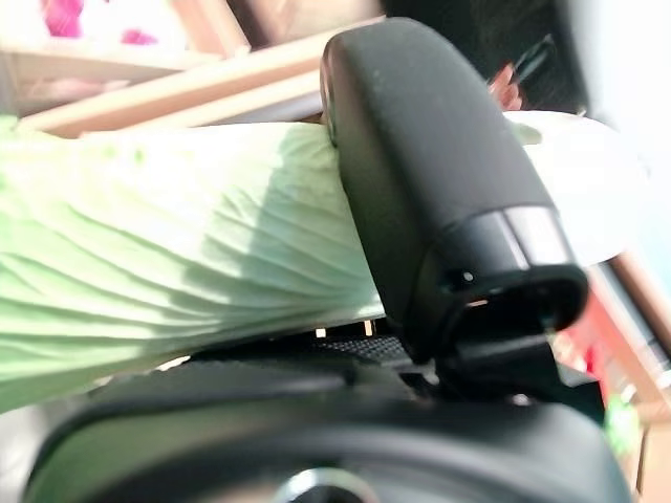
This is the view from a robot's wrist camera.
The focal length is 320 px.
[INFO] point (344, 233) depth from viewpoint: 9.2 centimetres.
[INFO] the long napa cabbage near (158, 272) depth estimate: 8.8 centimetres.
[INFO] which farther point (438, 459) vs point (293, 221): Point (293, 221).
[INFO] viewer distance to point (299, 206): 9.1 centimetres.
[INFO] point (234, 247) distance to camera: 9.1 centimetres.
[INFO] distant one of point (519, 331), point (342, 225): Point (342, 225).
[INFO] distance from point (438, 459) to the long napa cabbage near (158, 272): 7.9 centimetres.
